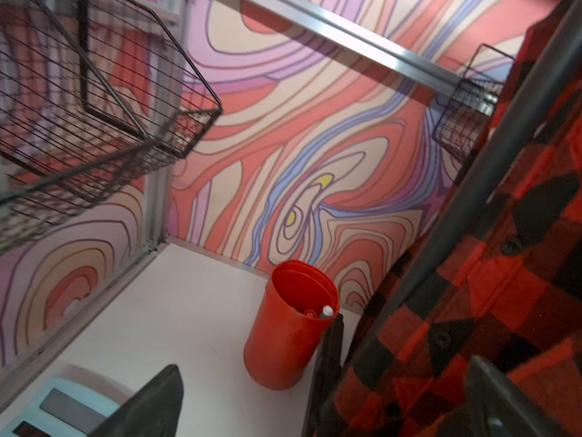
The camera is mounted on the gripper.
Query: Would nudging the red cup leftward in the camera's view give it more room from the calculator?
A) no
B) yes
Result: A
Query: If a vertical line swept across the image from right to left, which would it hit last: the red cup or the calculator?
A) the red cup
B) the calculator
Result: B
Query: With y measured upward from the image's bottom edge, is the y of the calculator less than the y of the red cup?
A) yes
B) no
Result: A
